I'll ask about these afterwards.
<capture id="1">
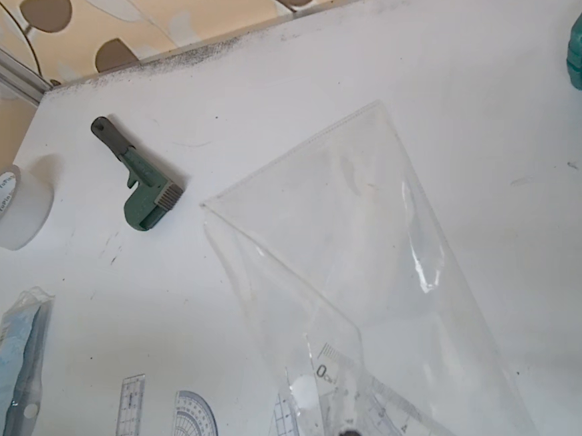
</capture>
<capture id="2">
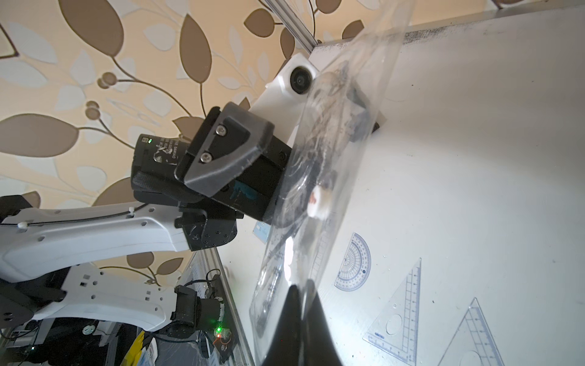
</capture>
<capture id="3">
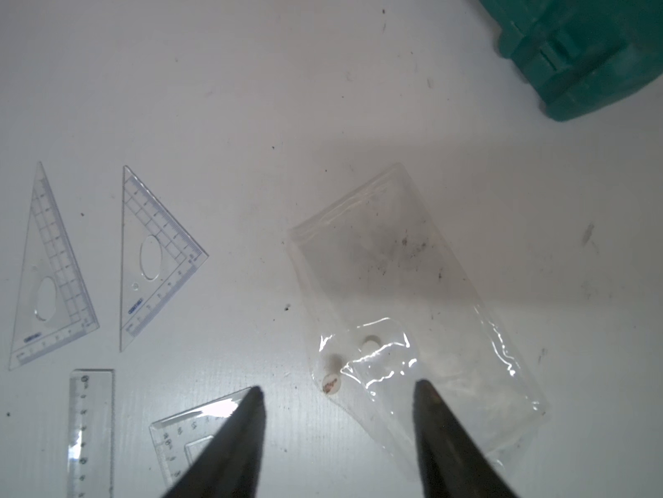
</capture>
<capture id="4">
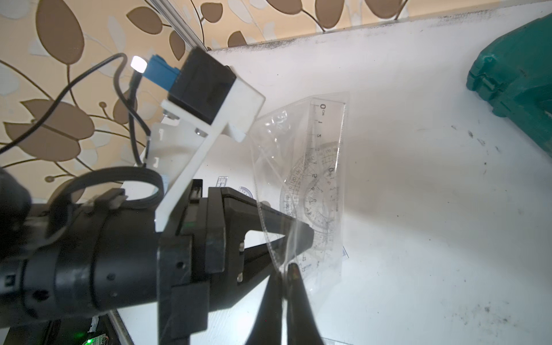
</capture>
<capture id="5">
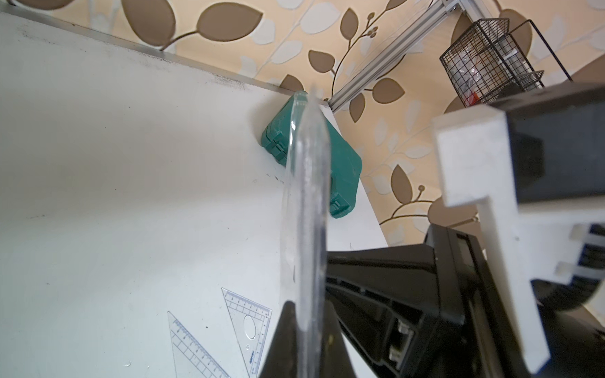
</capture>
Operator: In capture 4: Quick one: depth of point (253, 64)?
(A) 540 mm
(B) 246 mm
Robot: A
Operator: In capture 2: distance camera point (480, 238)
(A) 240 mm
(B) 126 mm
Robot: A
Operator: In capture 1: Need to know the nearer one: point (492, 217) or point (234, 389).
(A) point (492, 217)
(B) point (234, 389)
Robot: A
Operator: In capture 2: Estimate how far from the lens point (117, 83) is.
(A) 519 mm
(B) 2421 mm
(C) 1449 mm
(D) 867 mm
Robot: A
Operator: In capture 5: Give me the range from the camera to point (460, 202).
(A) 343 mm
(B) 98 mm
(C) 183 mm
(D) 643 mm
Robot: B
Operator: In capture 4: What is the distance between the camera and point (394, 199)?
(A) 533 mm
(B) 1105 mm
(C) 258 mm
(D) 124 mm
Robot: C
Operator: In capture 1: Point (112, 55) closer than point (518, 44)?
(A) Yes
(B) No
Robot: B
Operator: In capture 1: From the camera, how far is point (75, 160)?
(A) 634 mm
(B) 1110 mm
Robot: A
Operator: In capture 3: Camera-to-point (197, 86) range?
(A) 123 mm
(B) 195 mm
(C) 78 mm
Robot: B
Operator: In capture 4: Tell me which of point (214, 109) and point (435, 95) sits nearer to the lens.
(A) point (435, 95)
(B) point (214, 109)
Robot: B
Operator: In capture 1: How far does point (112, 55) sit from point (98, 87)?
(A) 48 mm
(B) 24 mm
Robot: A
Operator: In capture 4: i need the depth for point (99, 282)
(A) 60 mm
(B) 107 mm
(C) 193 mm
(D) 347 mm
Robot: B
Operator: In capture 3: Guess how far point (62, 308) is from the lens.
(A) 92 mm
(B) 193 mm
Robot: B
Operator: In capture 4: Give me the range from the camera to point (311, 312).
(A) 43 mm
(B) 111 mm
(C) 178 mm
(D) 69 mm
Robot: D
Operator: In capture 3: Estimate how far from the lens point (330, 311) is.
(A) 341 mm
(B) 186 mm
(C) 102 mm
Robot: B
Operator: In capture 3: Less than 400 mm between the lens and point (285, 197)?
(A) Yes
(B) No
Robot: A
